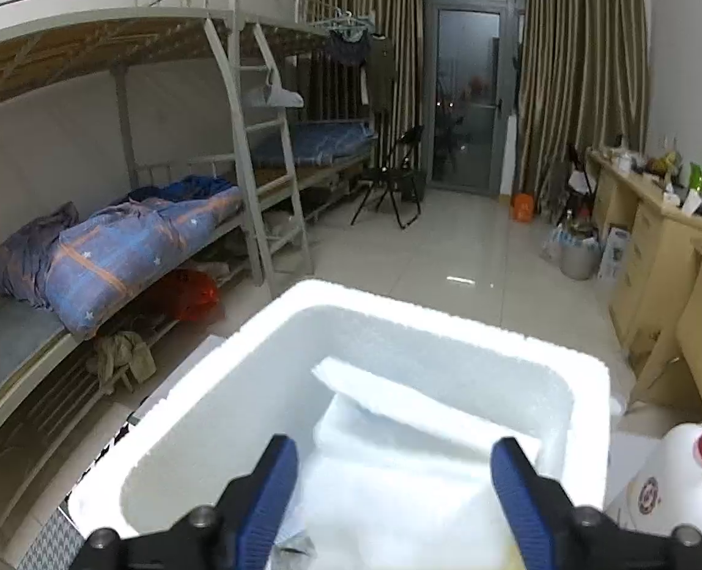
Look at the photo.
[request] Distance of the white styrofoam box near x=196, y=418 relative to pixel x=446, y=40? A rough figure will do. Write numbers in words.
[reply] three hundred eighty-four centimetres
[request] Quick check: how far is pixel x=453, y=267 from pixel x=314, y=93? A rough figure will do. Write numbers in words.
[reply] two hundred forty-eight centimetres
[request] The white styrofoam box near x=196, y=418 — depth? A rough figure will do. Write numbers in words.
[reply] fourteen centimetres
[request] what is distance between pixel x=668, y=216 and pixel x=177, y=178
A rough figure will do. Write numbers in words.
[reply] two hundred sixty-five centimetres
[request] what depth is pixel x=177, y=178 at
A rough figure will do. Write numbers in words.
[reply] two hundred twenty-one centimetres
